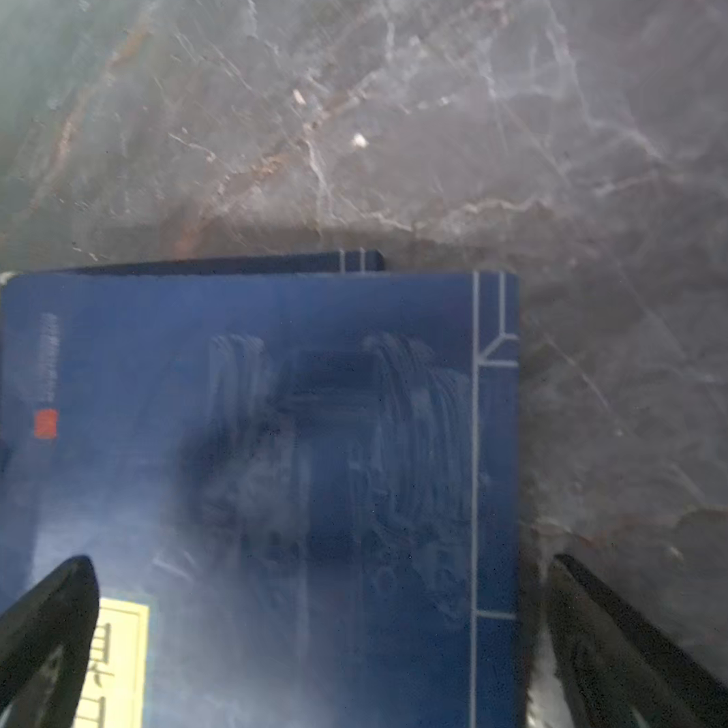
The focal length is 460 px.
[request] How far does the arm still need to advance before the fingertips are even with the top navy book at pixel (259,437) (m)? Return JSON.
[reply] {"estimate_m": 0.020}
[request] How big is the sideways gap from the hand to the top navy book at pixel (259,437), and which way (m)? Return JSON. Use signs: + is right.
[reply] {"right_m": -0.015}
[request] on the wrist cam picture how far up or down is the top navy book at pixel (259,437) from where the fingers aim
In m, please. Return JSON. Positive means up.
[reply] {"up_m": 0.022}
